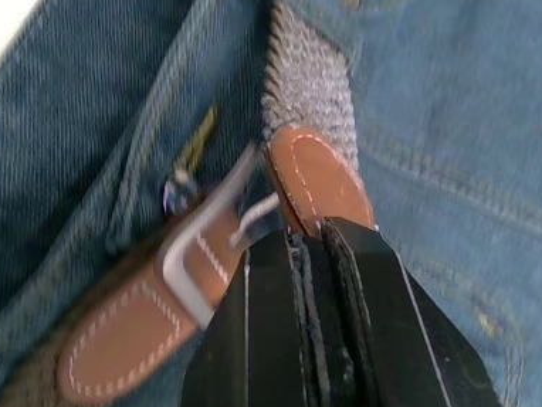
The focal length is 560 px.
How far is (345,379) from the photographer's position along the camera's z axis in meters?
0.062

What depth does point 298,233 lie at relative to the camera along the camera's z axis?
89 mm

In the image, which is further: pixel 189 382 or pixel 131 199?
pixel 131 199

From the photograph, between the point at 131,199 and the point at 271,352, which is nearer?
the point at 271,352

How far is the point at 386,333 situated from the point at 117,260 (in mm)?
71

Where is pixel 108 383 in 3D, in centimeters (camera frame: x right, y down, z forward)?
(-3.1, 3.4, 10.8)

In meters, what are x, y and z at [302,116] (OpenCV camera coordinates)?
(0.006, -0.017, 0.112)

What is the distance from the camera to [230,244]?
0.112 metres

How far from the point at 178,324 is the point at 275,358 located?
0.054 meters

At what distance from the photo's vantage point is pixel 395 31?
175 mm

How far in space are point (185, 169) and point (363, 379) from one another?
0.246ft

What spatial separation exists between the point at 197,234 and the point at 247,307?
4.5 centimetres

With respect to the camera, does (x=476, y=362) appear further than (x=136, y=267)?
No

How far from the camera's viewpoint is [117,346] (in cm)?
10.8

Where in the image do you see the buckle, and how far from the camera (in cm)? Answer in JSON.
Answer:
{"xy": [199, 257], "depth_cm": 11.0}

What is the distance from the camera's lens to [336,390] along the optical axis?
6.1 centimetres

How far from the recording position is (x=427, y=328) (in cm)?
6.5

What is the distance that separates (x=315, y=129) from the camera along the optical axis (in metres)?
0.111
